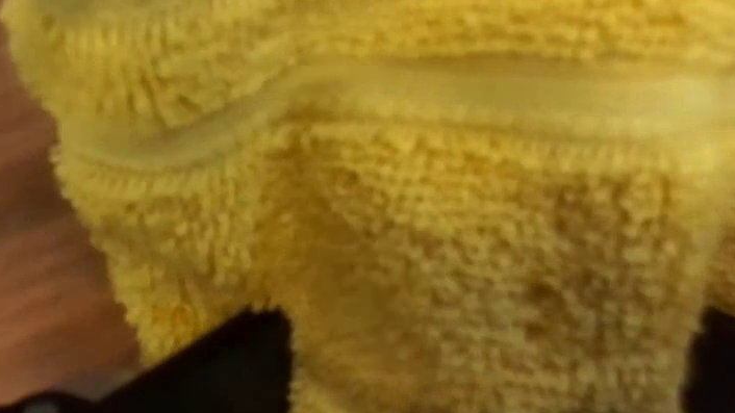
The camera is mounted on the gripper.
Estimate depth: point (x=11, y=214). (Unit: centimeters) around 14 cm
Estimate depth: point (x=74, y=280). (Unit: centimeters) around 15 cm
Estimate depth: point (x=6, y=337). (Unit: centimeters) around 15 cm
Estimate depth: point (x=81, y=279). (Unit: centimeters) around 15 cm
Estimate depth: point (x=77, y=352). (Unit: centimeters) around 15 cm
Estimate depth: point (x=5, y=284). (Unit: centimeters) around 15 cm
